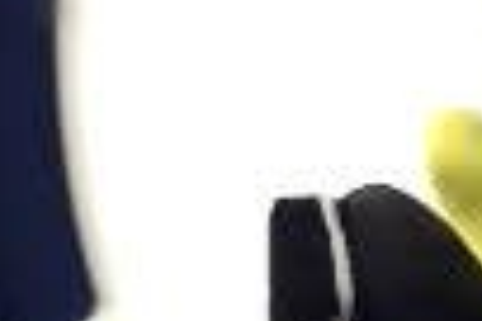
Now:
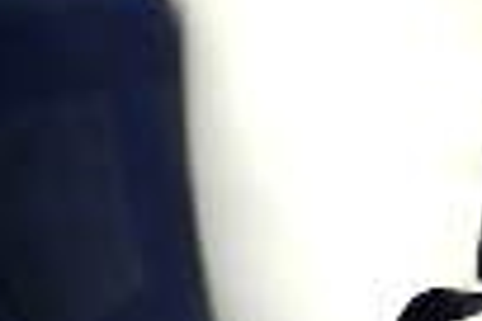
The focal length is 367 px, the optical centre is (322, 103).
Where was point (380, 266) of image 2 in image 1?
out of view
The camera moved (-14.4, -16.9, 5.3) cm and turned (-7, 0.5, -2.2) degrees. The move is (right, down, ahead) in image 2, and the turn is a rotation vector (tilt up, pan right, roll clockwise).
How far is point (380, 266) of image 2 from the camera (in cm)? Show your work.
Same point in image 1: out of view, so can't triangulate
Depth ~ 12.0 cm
